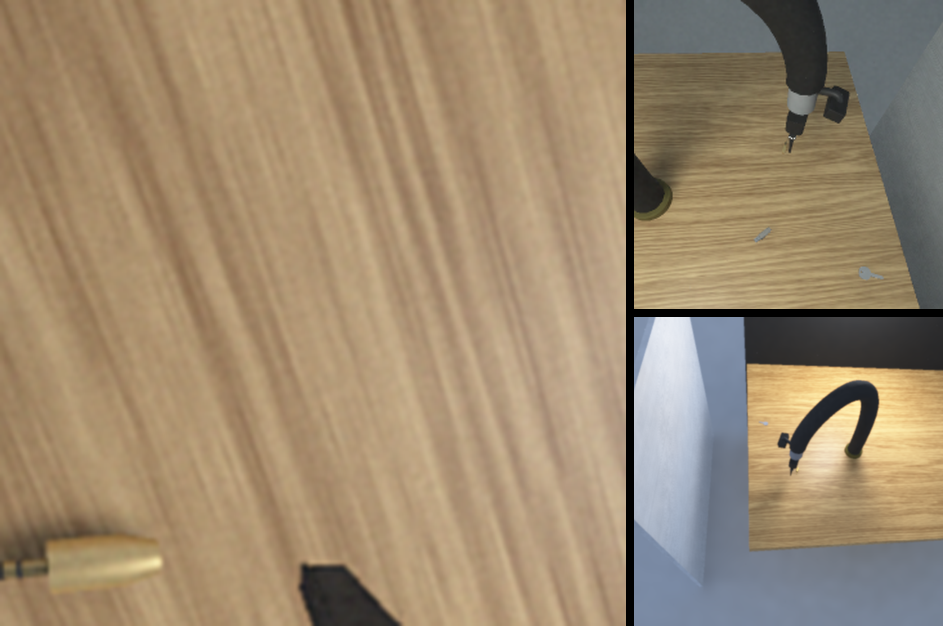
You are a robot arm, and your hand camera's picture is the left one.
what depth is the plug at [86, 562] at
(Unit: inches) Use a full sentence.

In camera coordinates, the plug at [86, 562] has a depth of 7 inches.

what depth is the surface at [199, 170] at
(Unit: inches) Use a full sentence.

In camera coordinates, the surface at [199, 170] has a depth of 7 inches.

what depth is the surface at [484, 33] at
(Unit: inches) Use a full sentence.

In camera coordinates, the surface at [484, 33] has a depth of 8 inches.

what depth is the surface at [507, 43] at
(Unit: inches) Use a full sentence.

In camera coordinates, the surface at [507, 43] has a depth of 8 inches.

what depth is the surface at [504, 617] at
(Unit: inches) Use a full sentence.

In camera coordinates, the surface at [504, 617] has a depth of 8 inches.

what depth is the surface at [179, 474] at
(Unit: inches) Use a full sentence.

In camera coordinates, the surface at [179, 474] has a depth of 8 inches.

